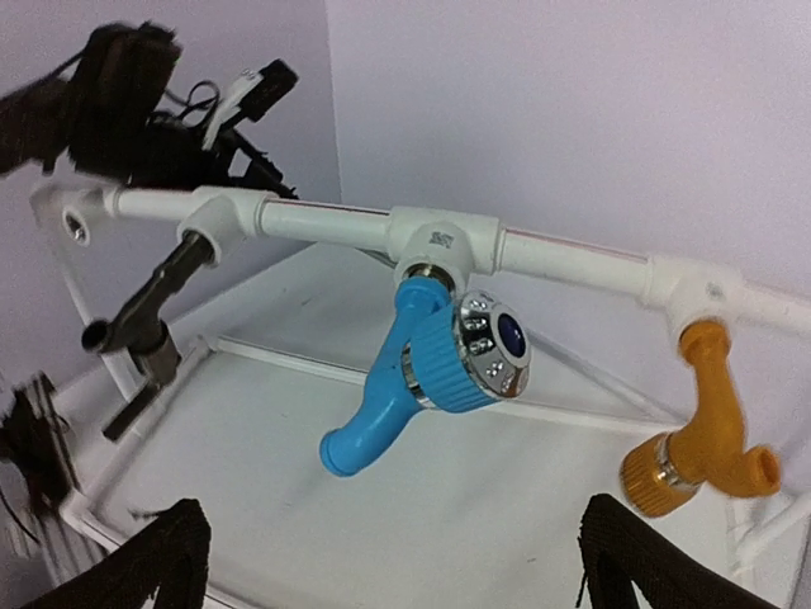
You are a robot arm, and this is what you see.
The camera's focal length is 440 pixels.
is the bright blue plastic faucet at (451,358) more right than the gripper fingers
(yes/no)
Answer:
yes
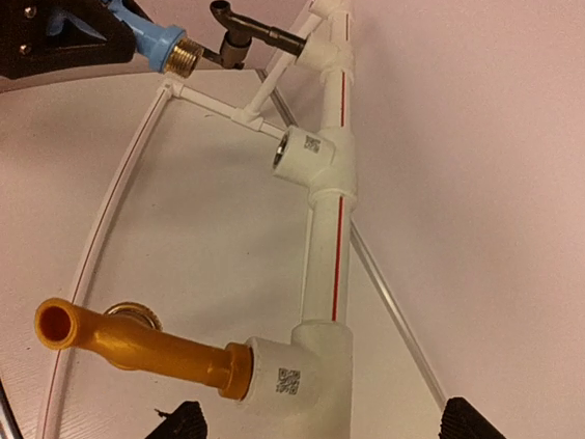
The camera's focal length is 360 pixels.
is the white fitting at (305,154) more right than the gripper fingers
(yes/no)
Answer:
no
